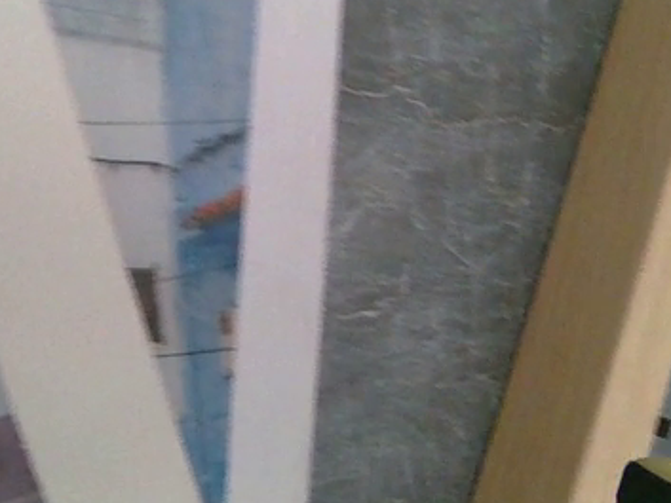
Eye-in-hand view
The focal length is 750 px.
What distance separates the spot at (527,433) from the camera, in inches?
approx. 6.7 inches

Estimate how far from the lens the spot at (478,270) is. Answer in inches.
approx. 6.7 inches

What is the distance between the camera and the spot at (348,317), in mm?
approx. 154 millimetres

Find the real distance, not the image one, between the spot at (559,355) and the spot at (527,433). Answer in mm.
approx. 18 millimetres

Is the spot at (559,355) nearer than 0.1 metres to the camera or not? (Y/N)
N

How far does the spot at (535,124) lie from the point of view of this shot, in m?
approx. 0.175 metres

